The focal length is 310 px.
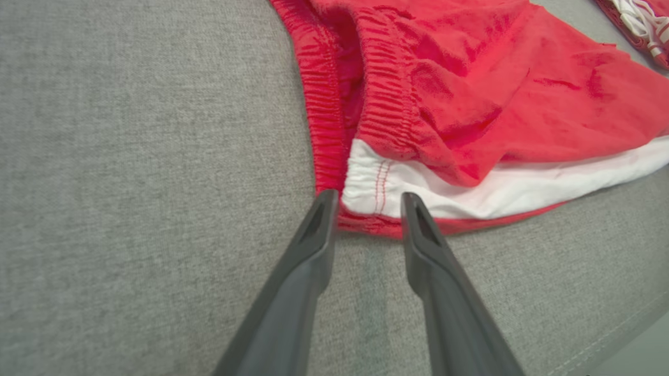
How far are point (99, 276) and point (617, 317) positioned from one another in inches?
8.69

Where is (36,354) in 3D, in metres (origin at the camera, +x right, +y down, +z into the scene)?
(-0.079, 0.044, 0.083)

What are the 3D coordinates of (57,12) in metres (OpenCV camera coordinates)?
(-0.114, -0.072, 0.128)

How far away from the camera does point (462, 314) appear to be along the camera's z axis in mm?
63

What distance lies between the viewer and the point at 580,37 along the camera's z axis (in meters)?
0.223

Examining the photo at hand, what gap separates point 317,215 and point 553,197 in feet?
0.430

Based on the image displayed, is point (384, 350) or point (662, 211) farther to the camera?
point (662, 211)

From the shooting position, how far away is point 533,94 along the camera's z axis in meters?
0.179

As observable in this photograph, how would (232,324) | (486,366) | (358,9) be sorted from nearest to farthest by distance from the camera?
(486,366) < (232,324) < (358,9)

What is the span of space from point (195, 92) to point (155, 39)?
32 millimetres

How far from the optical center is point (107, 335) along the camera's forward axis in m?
0.089

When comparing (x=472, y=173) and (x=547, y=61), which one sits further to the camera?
(x=547, y=61)

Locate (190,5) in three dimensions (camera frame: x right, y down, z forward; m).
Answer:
(-0.068, -0.086, 0.148)

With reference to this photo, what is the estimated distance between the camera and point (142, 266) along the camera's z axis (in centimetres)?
9.8

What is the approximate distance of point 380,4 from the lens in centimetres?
15.2

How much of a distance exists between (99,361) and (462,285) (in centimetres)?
9.8

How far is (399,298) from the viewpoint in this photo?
0.114m

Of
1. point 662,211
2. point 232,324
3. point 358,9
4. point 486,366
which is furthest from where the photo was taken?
point 662,211

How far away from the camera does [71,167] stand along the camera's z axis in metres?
0.104

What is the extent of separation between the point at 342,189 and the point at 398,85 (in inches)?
1.75

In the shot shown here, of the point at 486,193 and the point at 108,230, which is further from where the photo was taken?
the point at 486,193

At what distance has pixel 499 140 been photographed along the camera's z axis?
0.487 ft

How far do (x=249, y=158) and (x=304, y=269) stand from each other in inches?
2.42
